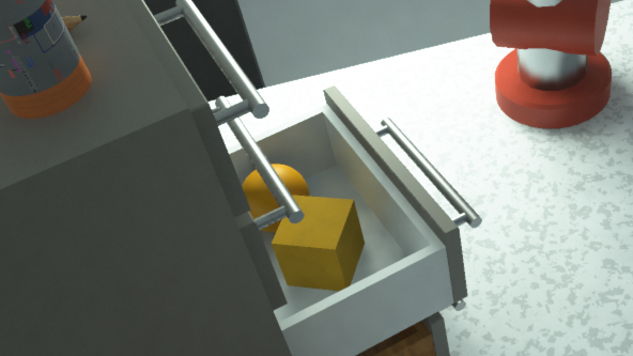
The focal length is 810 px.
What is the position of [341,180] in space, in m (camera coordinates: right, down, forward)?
(0.024, 0.002, 0.754)

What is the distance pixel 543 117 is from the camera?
2.880 ft

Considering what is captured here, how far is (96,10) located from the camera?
505mm

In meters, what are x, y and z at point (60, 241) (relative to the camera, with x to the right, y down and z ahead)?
(-0.131, 0.033, 0.427)

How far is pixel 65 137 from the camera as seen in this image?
0.417 meters

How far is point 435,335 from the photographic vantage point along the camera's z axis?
2.102ft

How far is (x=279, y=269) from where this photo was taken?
2.263ft

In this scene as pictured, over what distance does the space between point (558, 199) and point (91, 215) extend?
0.532 metres

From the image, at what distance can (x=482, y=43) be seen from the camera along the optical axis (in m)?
1.032

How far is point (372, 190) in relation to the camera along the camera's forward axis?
2.237 feet

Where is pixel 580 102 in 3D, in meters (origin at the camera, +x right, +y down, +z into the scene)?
(0.287, -0.083, 0.864)

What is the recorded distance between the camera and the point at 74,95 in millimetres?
435

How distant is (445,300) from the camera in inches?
24.50
